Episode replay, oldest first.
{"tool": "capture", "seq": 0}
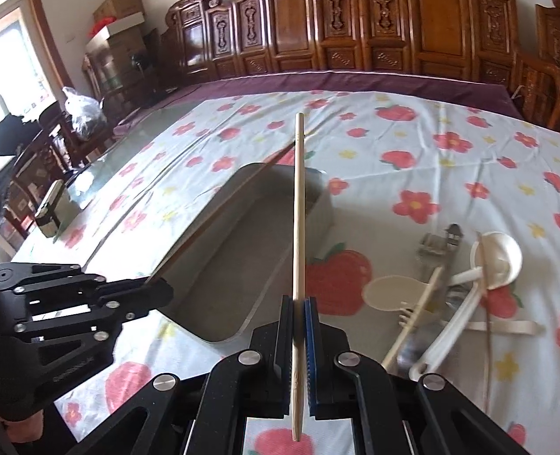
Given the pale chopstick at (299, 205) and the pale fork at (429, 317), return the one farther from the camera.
Of the pale chopstick at (299, 205) and the pale fork at (429, 317), the one sitting further away is the pale fork.
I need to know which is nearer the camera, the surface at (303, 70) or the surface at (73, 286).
Of the surface at (303, 70) and the surface at (73, 286), the one in front from the camera's view is the surface at (73, 286).
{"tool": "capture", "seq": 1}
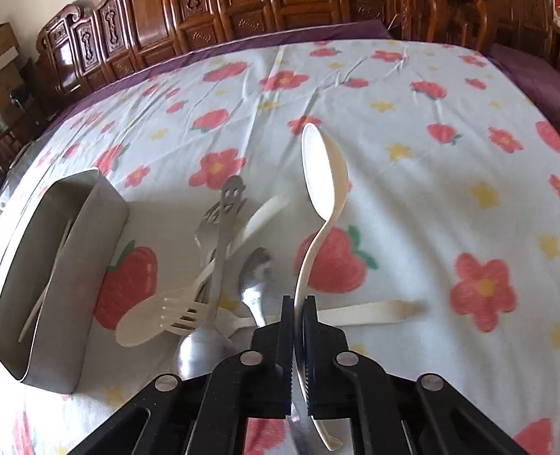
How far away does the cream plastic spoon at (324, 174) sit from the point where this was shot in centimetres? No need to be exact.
The scene depth at the cream plastic spoon at (324, 174) is 15 centimetres.
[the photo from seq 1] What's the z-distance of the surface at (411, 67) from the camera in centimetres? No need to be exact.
Along the camera's viewing axis, the surface at (411, 67) is 32 centimetres out.
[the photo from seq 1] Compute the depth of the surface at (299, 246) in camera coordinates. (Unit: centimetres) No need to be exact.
The surface at (299, 246) has a depth from the camera of 19 centimetres.
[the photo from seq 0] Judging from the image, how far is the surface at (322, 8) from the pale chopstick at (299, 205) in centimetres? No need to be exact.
The actual distance between the surface at (322, 8) and the pale chopstick at (299, 205) is close to 130 centimetres.
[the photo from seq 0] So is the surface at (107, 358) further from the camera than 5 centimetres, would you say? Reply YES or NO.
YES
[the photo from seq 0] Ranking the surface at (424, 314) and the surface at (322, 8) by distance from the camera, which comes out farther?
Between the surface at (424, 314) and the surface at (322, 8), the more distant from the lens is the surface at (322, 8).
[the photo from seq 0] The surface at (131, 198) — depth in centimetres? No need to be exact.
From where the picture was taken, the surface at (131, 198) is about 47 centimetres away.
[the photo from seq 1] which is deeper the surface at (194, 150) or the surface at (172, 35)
Between the surface at (194, 150) and the surface at (172, 35), the object deeper in the scene is the surface at (172, 35).
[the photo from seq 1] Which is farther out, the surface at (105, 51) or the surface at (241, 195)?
Out of the surface at (105, 51) and the surface at (241, 195), the one further from the camera is the surface at (105, 51).
